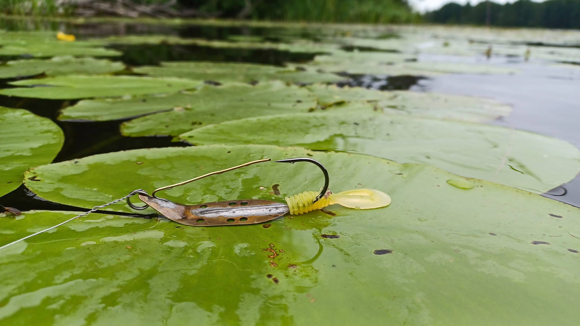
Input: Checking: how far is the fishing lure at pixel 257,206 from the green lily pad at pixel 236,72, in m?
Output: 0.33
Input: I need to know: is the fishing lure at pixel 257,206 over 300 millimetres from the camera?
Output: no
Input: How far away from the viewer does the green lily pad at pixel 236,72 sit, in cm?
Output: 46
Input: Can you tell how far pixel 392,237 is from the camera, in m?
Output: 0.14
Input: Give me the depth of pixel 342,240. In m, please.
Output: 0.14
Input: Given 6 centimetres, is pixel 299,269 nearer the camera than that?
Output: no
